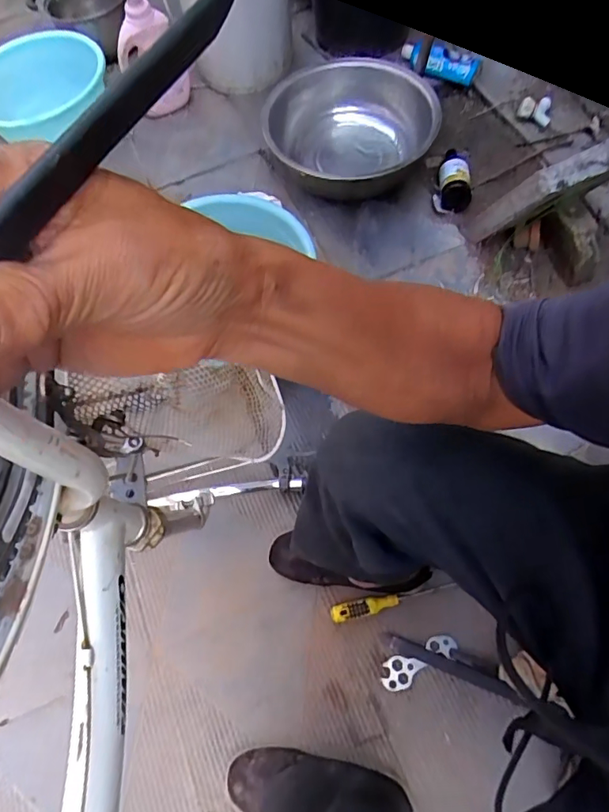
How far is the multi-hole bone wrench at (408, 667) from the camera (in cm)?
78.4
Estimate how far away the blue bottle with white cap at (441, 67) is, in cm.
114.6
